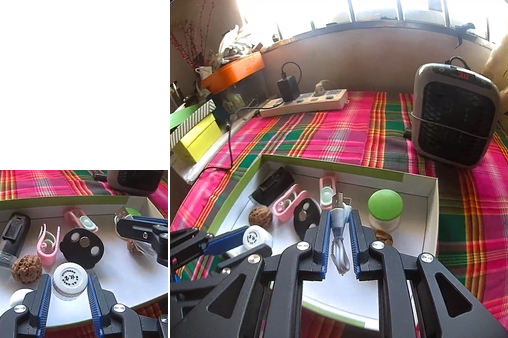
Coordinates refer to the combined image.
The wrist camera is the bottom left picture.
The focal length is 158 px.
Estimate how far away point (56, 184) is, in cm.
28.0
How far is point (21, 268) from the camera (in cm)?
13.1
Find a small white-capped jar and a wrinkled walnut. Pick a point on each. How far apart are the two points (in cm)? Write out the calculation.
Small white-capped jar: pixel (70, 278), depth ≈ 11.4 cm
Wrinkled walnut: pixel (26, 269), depth ≈ 13.0 cm
Gap in the image plane ≈ 3.7 cm
Depth gap = 13.0 − 11.4 = 1.6 cm
Total distance = √(gap in the image plane² + depth gap²) = √(3.7² + 1.6²) = 4.0 cm
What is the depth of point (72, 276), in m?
0.12
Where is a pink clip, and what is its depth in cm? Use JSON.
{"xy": [48, 244], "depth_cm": 16.9}
